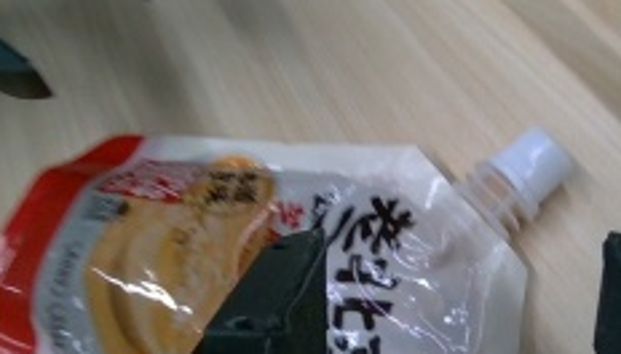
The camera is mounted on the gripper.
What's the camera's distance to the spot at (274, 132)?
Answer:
21.1 centimeters.
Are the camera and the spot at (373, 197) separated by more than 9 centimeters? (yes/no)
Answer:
Yes.
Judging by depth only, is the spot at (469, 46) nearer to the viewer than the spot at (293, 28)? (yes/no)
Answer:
Yes.
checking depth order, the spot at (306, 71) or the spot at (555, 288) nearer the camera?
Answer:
The spot at (555, 288).
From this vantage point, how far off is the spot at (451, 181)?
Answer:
17.2 centimeters.
